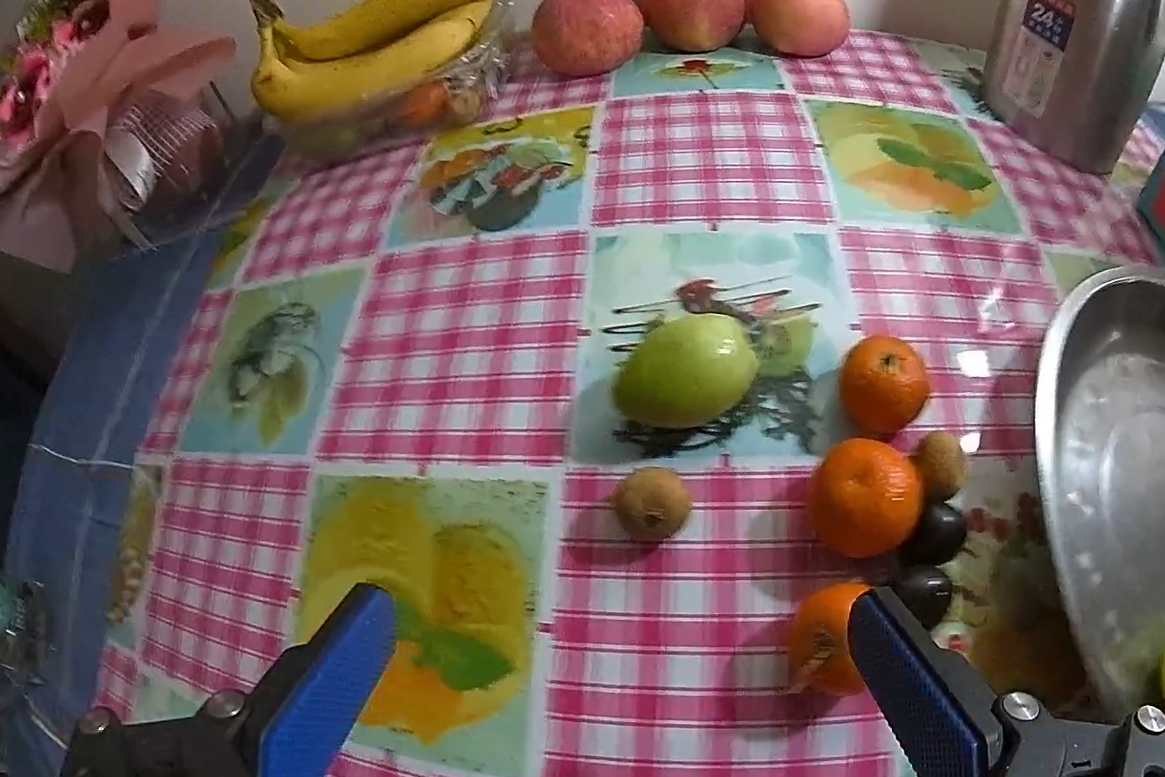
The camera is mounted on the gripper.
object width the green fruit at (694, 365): 5.3 cm
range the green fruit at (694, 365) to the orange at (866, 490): 7.2 cm
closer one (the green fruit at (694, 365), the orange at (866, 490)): the orange
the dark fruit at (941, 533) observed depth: 16.0 cm
